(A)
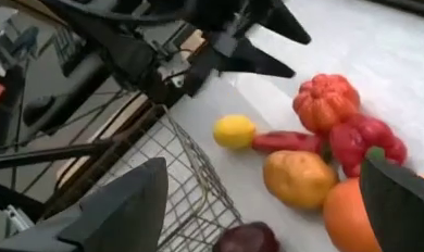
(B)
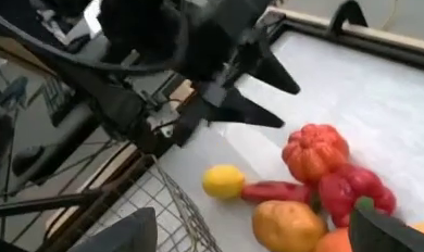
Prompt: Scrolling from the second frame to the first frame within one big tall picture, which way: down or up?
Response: down

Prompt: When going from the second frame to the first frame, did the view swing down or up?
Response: down

